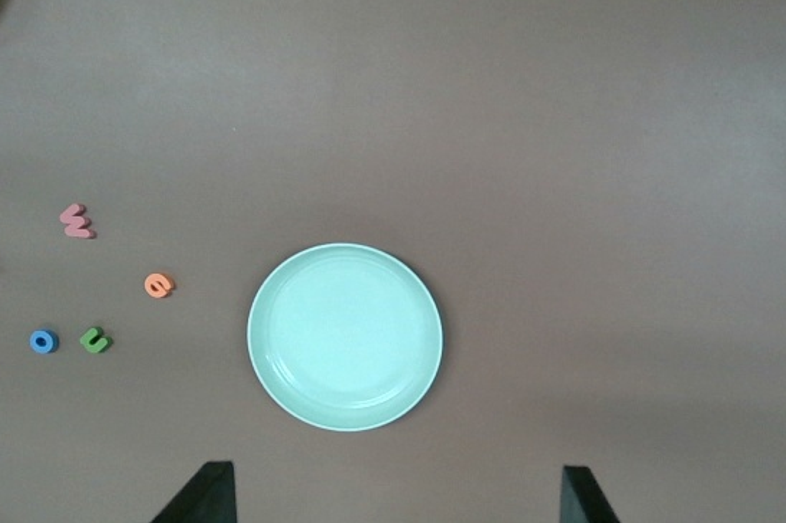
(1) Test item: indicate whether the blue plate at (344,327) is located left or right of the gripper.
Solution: Left.
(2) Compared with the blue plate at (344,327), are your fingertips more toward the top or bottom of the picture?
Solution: Bottom.
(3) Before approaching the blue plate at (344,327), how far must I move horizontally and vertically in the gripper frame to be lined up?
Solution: 8.4 centimetres left / 4.3 centimetres down.
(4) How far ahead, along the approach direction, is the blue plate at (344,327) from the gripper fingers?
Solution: 41.7 centimetres.
